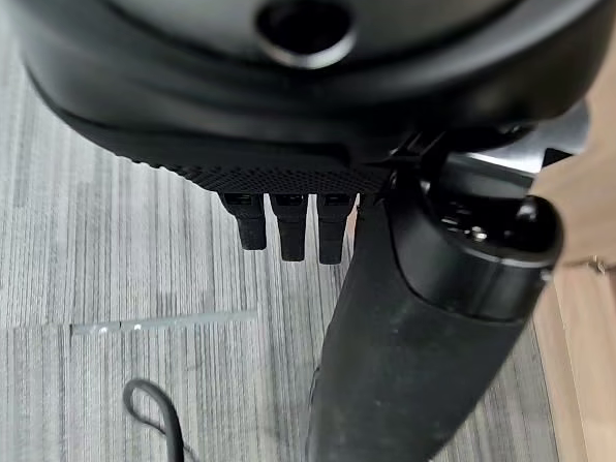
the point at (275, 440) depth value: 47.6 cm
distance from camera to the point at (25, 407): 43.9 cm
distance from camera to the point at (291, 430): 48.5 cm
